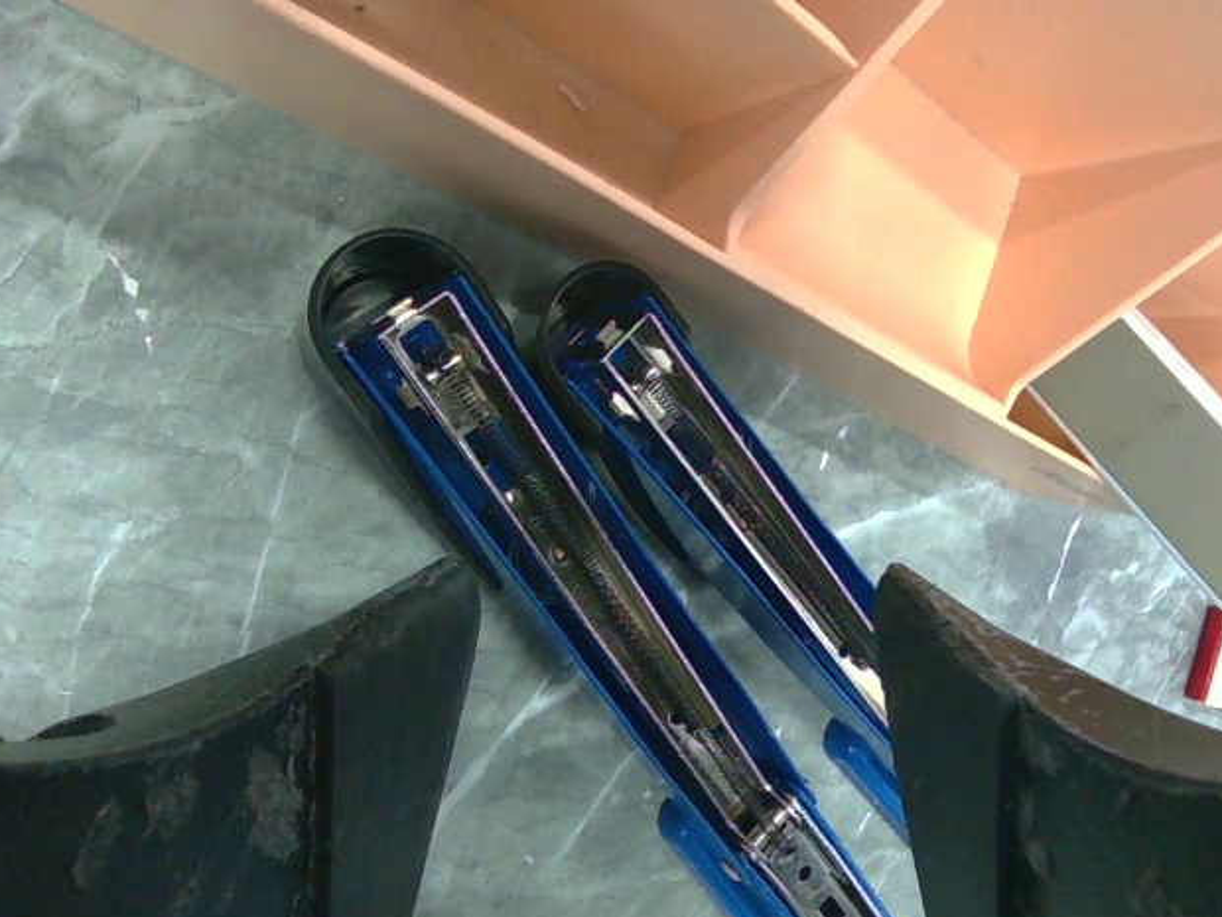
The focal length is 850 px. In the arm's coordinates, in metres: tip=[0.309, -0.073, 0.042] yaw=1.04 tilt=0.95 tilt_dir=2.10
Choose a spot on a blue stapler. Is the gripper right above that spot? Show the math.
Blue stapler: at (410, 336)
Spot straight below the gripper: (633, 564)
Error right in the picture ≈ -0.040 m
Error up in the picture ≈ 0.040 m
Picture right, in the arm's axes = (cos(yaw), sin(yaw)) = (cos(1.04), sin(1.04)) = (0.506, 0.862)
Picture up, in the arm's axes = (-sin(yaw), cos(yaw)) = (-0.862, 0.506)
Move = error right × picture right + error up × picture up = -0.040 × (0.506, 0.862) + 0.040 × (-0.862, 0.506) = (-0.055, -0.014) m
Goal = tip + move = (0.309, -0.073) + (-0.055, -0.014) = (0.254, -0.087) m
Distance to move = √((-0.055)² + (-0.014)²) = 0.057 m
Lined up (within 0.02 m)? 0.057 ≥ 0.02, so no
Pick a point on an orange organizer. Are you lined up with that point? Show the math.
Orange organizer: at (909, 182)
Spot straight below the gripper: (633, 564)
Error right in the picture ≈ 0.062 m
Error up in the picture ≈ 0.078 m
Picture right, in the arm's axes = (cos(yaw), sin(yaw)) = (cos(1.04), sin(1.04)) = (0.506, 0.862)
Picture up, in the arm's axes = (-sin(yaw), cos(yaw)) = (-0.862, 0.506)
Move = error right × picture right + error up × picture up = 0.062 × (0.506, 0.862) + 0.078 × (-0.862, 0.506) = (-0.036, 0.093) m
Goal = tip + move = (0.309, -0.073) + (-0.036, 0.093) = (0.273, 0.020) m
Distance to move = √((-0.036)² + 0.093²) = 0.100 m
Lined up (within 0.02 m)? 0.100 ≥ 0.02, so no
